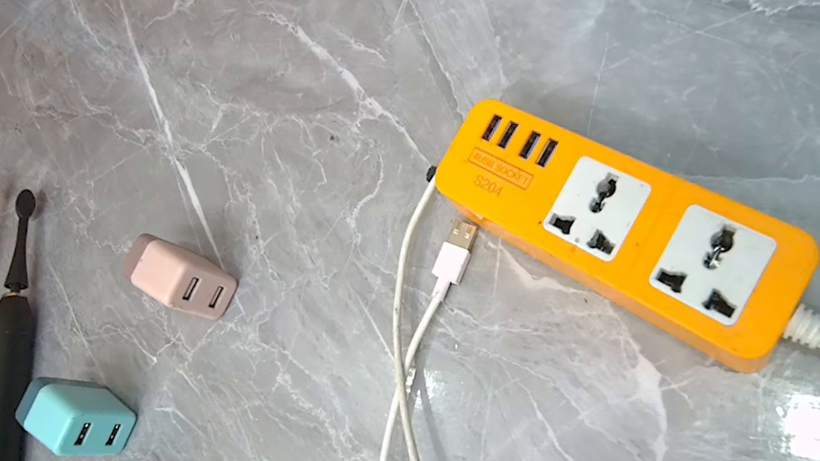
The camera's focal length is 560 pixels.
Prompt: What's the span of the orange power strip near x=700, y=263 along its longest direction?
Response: 15.8cm

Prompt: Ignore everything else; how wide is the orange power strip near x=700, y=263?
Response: 5.2cm

